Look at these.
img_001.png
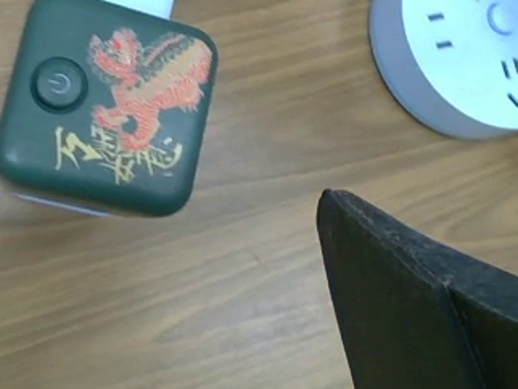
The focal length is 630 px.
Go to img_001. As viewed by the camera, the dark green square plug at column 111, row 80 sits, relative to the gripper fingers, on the left.
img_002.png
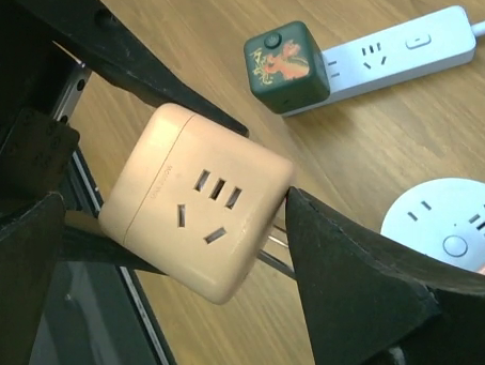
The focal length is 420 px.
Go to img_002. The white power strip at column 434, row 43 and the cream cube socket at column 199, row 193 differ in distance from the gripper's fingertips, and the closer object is the cream cube socket.
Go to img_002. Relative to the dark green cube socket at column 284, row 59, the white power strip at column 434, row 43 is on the right in the image.
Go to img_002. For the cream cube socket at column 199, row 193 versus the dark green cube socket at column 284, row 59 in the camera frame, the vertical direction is down.
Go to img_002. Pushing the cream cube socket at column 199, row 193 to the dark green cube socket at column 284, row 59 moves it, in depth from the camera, farther
